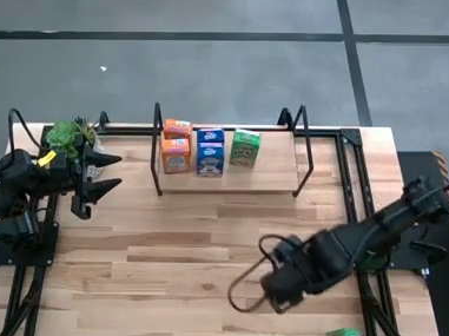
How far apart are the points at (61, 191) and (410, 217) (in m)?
0.651
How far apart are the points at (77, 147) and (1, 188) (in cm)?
17.9
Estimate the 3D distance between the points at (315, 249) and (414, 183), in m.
0.243
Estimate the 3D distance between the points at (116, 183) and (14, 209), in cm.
22.0
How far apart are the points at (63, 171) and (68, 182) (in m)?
0.039
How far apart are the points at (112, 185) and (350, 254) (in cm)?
46.5
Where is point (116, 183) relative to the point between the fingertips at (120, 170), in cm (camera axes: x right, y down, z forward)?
-0.7, 2.7, -1.3
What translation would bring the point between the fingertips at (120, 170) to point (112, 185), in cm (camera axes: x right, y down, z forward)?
-1.5, 3.2, -1.1
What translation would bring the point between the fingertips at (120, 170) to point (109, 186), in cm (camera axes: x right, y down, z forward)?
-2.2, 3.4, -1.2
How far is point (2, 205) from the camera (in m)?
0.772
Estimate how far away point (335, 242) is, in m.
0.571
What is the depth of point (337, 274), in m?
0.568
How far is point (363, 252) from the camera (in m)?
0.567
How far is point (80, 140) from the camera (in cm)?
79.5
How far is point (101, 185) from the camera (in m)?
0.761
